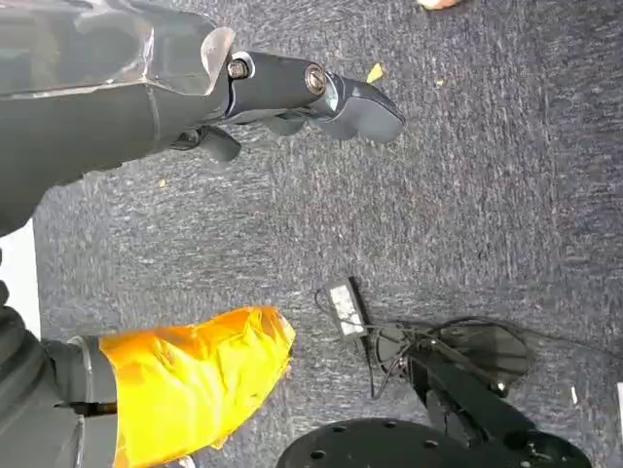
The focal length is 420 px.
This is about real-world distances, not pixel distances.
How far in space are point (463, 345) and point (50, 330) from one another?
1.119m

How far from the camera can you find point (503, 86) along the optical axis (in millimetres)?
664

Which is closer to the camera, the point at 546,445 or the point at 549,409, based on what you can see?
the point at 546,445

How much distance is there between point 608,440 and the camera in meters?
0.616

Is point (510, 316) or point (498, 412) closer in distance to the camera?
point (498, 412)

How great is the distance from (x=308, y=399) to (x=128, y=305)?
0.517m

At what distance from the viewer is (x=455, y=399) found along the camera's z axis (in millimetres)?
442

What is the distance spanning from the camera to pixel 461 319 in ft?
2.285

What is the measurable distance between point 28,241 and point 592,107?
1.386 m

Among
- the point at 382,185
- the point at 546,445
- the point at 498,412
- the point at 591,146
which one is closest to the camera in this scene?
the point at 546,445

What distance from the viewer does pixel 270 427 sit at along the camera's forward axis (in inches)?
33.77

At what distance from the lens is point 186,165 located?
3.062ft

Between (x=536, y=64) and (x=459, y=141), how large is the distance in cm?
15.3

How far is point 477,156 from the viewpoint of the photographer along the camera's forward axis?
68.2 centimetres

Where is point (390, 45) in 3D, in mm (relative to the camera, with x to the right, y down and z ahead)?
(138, -331, 737)

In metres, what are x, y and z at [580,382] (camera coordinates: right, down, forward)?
(0.398, 0.220, 0.629)

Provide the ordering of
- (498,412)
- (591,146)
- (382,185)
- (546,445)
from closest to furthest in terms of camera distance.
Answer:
(546,445) → (498,412) → (591,146) → (382,185)

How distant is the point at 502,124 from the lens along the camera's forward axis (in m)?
0.666

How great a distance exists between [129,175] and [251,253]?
0.398 m

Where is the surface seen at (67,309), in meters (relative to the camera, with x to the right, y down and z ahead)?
(-0.682, 0.211, 1.127)

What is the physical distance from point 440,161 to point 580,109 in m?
0.206

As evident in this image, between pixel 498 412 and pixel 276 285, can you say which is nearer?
pixel 498 412

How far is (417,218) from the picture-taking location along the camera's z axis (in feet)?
2.377
